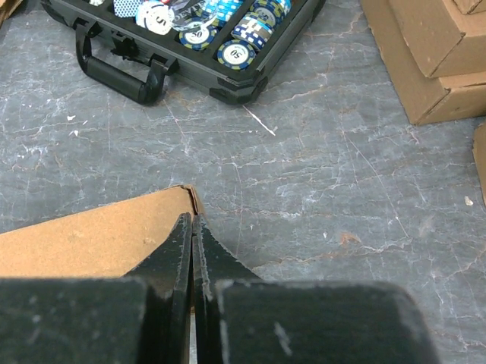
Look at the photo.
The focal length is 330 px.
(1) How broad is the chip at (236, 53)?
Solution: 0.039 m
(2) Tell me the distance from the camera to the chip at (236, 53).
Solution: 0.356 m
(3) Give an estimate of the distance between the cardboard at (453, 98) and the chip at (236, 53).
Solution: 0.214 m
